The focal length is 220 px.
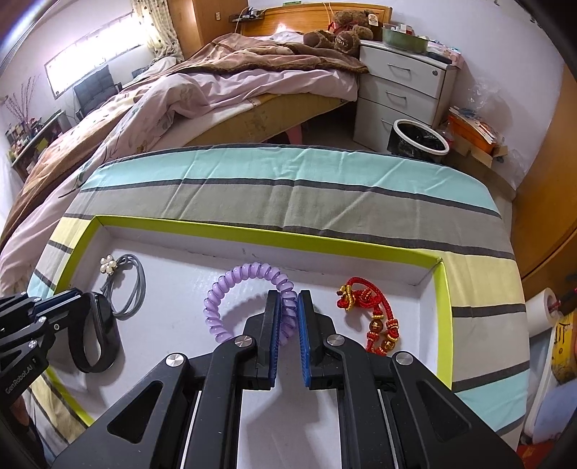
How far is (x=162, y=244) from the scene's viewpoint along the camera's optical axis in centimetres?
15.4

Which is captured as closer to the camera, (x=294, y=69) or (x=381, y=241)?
(x=381, y=241)

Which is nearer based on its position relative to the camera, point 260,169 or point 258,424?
point 258,424

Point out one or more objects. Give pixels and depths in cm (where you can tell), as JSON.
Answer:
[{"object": "bed", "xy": [202, 90], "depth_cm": 53.5}, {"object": "purple coil hair tie", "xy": [230, 284]}, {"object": "white flower charm", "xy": [108, 264], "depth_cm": 13.9}, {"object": "black-lined waste bin", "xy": [420, 141]}, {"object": "bench", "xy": [324, 194], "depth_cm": 17.8}]

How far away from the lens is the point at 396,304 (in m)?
0.12

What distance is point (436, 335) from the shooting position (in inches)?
3.59

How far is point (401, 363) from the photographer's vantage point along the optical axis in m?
0.06

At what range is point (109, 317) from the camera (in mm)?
118

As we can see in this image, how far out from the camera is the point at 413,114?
739 millimetres

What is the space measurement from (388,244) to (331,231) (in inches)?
1.72

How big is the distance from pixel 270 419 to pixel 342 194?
0.555 ft

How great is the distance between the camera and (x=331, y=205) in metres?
0.17

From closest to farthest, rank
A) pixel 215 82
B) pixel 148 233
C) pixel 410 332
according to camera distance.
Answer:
1. pixel 410 332
2. pixel 148 233
3. pixel 215 82

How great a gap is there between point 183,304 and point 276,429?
0.10 metres

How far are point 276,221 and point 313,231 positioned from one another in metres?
0.03

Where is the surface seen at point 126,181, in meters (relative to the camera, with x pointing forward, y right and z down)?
(0.224, -0.207, -0.079)

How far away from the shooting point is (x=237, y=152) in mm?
218

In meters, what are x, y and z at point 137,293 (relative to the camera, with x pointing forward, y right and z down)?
(0.139, -0.114, 0.039)
